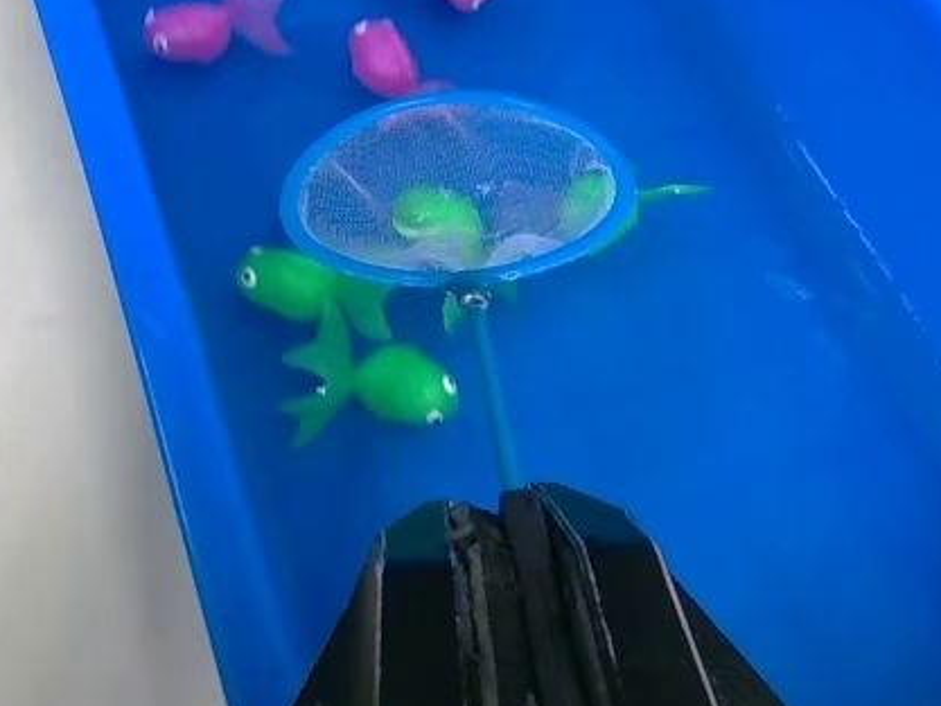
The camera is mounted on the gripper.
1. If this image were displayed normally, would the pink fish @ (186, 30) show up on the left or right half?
left
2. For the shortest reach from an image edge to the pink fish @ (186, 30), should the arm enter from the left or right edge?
left
